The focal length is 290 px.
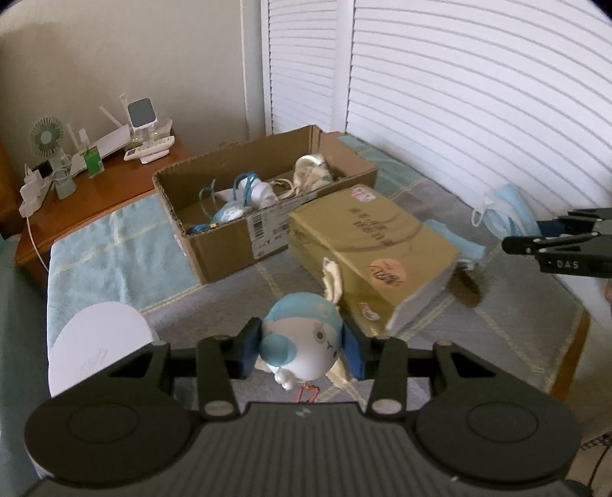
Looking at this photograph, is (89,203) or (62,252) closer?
(62,252)

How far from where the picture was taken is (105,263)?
0.289 metres

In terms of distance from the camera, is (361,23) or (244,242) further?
(361,23)

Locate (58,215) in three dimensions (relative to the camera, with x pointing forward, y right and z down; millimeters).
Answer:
(456, -543, -91)

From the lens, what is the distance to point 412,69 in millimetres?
356

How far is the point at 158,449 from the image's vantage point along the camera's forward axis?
4.3 centimetres

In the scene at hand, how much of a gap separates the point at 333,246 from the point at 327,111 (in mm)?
539

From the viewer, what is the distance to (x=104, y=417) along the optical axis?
4.7 cm

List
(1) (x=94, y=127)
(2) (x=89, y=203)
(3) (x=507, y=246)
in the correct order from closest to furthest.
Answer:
(3) (x=507, y=246) < (2) (x=89, y=203) < (1) (x=94, y=127)

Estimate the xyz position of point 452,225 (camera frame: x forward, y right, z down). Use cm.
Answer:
(32.5, 19.0, -4.0)

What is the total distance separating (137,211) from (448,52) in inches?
19.75

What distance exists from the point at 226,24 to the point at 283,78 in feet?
0.918

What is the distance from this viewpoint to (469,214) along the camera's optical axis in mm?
347

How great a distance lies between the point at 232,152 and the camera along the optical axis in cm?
33.4

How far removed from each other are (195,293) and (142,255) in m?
0.096

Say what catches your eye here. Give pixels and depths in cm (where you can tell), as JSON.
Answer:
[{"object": "open cardboard box", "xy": [230, 237], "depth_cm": 24.6}, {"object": "small round plush toy", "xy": [298, 340], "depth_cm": 12.1}, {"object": "wooden nightstand", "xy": [111, 184], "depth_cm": 52.6}, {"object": "grey checked blanket", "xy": [237, 291], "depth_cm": 26.8}, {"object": "small desk fan", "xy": [48, 140]}, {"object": "router", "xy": [115, 140], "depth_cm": 61.7}]

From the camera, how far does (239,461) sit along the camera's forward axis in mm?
43

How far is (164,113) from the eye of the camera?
74.9 centimetres
